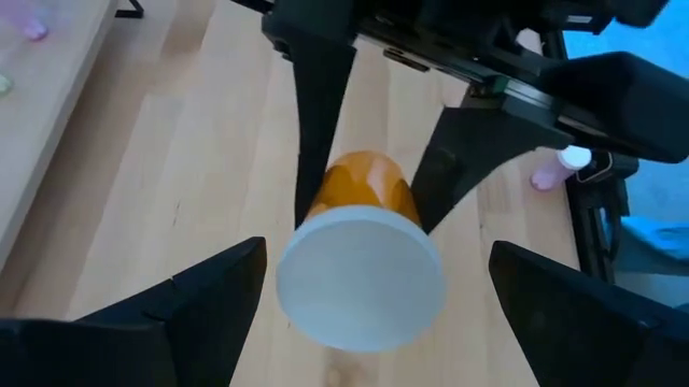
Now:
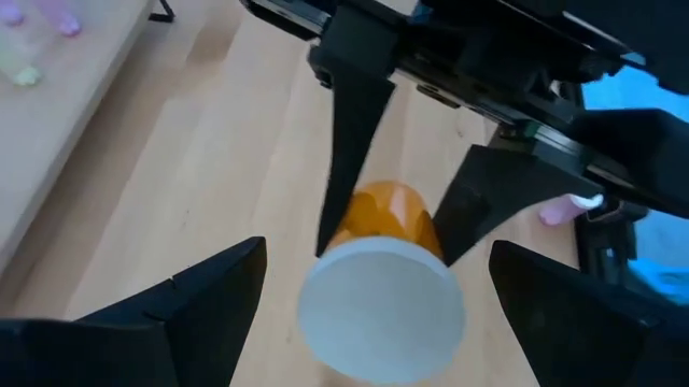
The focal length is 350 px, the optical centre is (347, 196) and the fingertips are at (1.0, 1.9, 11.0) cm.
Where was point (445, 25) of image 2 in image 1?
out of view
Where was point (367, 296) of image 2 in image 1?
[342, 268]
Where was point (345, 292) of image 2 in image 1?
[319, 267]
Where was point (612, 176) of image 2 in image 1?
[584, 126]
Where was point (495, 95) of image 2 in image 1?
[460, 51]
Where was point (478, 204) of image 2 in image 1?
[453, 166]
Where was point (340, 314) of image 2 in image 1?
[319, 290]
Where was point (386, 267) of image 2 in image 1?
[363, 236]
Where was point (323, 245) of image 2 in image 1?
[301, 220]
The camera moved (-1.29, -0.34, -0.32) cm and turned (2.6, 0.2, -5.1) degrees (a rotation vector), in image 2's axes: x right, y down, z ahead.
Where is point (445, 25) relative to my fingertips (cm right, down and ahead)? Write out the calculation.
In image 1: out of view, so can't triangulate
Depth ≈ 10.9 cm
Right of the camera = (x - centre x) · depth / focal length = (445 - 347) · 10.9 / 350 = 3.1 cm
Down from the camera = (y - centre y) · depth / focal length = (25 - 196) · 10.9 / 350 = -5.3 cm
From the fingertips = (right, down, depth) - fingertips = (3.1, -5.3, 10.9) - (1.0, 1.9, 11.0) = (2.1, -7.2, -0.1) cm
Between the fingers? no
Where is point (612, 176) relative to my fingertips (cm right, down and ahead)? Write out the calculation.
In image 1: (584, 126)
Lens distortion: small
Without the rotation = (584, 126) rotated by (-2.6, -0.2, 5.1) degrees = (585, 164)
Disparity in x = 585 - 612 = -27 px
Pixels from centre = 585 - 347 = 238 px
Depth = (focal length · move right - pixels from centre · move ahead) / disparity = (350 · (-1.29) - 238 · (-0.32)) / (-27) = (-451.5 - (-76.16)) / (-27) = -375.34 / (-27) = 13.9 cm
Right of the camera ≈ 10.7 cm
Down from the camera ≈ -0.8 cm
From the fingertips = (right, down, depth) - fingertips = (10.7, -0.8, 13.9) - (1.0, 1.9, 11.0) = (9.7, -2.7, 2.9) cm
Between the fingers? no
